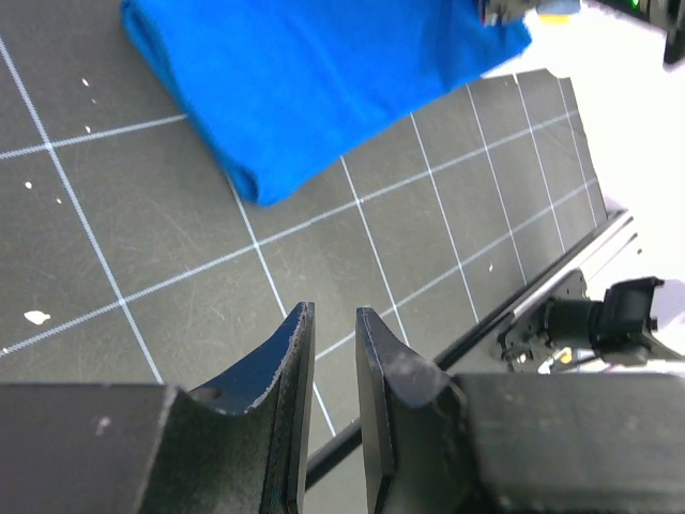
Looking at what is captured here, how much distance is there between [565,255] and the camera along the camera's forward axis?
594 mm

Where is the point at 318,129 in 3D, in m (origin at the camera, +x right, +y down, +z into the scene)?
(-0.021, -0.108, 0.349)

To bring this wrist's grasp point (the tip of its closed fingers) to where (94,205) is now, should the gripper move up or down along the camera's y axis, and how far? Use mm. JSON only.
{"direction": "up", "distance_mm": 54}

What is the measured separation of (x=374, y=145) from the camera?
40.7cm

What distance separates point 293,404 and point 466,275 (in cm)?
41.2

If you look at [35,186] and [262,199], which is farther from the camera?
[262,199]

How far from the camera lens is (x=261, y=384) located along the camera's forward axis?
0.077 m

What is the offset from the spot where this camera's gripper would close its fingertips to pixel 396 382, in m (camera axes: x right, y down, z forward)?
(0.013, 0.004, -0.073)

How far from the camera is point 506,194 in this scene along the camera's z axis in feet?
1.711

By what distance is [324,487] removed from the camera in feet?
1.164

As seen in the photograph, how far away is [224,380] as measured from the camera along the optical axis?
0.080 metres

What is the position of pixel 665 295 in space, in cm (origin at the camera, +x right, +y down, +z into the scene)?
(31.9, 3.5, 41.1)

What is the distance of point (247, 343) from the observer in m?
0.326

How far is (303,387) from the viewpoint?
0.107 metres

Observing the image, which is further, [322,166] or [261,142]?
[322,166]

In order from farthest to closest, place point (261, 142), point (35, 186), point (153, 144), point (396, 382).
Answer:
1. point (261, 142)
2. point (153, 144)
3. point (35, 186)
4. point (396, 382)

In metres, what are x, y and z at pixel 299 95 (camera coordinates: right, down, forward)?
(-0.036, -0.133, 0.340)

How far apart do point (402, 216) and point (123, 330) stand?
0.877ft

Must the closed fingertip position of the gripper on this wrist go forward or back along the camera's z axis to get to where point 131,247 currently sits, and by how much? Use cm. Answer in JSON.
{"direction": "forward", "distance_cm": 13.5}

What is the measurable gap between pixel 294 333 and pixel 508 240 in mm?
464

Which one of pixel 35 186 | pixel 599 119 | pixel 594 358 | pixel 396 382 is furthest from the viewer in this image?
pixel 599 119

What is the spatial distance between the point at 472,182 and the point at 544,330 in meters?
0.209

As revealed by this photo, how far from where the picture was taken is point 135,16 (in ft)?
0.930

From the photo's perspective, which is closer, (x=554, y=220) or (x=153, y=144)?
(x=153, y=144)

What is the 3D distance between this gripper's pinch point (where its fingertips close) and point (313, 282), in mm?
214

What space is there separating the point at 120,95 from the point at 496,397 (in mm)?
325

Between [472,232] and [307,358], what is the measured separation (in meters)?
0.396
